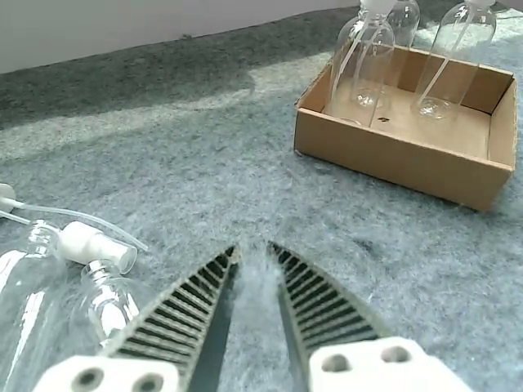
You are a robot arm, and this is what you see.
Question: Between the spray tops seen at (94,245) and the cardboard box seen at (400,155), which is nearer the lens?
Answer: The spray tops sits closer.

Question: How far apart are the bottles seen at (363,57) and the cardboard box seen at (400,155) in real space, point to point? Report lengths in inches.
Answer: The distance is about 3.0 in.

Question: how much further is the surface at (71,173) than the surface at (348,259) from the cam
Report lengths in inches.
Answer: About 1.7 in further away.

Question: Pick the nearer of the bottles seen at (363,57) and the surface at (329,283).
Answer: The surface at (329,283) is nearer the lens.

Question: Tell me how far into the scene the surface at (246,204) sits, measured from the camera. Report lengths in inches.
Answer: Roughly 10.5 in from the viewpoint.

